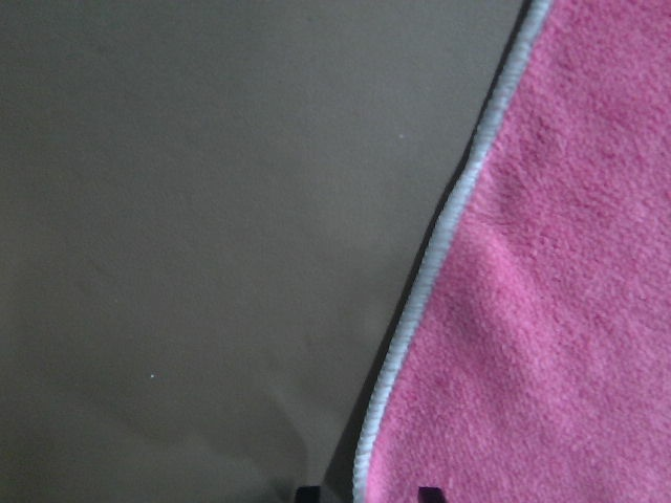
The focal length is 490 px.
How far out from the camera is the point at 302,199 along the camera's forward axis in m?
0.15

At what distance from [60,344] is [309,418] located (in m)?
0.08

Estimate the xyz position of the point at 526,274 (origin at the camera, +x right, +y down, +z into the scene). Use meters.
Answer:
(0.062, 0.006, 0.157)

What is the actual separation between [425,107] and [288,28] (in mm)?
48

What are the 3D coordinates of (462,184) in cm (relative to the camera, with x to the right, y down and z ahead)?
(4.0, -2.2, 15.6)

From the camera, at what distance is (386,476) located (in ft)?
0.53

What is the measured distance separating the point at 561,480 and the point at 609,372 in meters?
0.04

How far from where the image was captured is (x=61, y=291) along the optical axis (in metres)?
0.15

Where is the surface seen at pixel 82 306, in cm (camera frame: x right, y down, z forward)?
(-8.0, 1.7, 15.5)

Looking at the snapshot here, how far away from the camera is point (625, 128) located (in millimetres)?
155

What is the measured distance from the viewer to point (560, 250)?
0.517 ft

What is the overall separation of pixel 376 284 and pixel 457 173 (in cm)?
4.4

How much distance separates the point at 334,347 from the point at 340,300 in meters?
0.02

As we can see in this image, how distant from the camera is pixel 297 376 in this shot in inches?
6.32

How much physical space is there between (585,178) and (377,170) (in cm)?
6.7

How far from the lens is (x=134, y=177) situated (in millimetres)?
151

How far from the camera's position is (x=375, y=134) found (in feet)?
0.51

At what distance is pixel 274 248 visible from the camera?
156 mm
